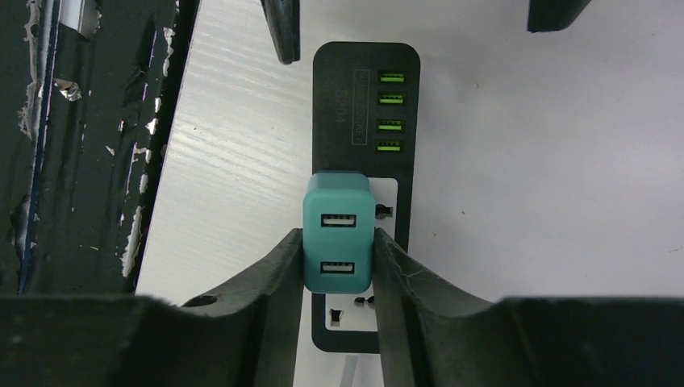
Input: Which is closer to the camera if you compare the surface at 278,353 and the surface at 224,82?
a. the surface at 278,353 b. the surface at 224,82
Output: a. the surface at 278,353
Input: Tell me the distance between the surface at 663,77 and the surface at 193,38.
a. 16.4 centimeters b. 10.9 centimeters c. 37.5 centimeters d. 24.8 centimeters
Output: d. 24.8 centimeters
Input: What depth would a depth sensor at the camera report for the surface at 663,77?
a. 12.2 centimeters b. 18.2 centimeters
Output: b. 18.2 centimeters
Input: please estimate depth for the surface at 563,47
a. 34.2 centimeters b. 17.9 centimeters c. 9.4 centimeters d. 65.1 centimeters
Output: b. 17.9 centimeters
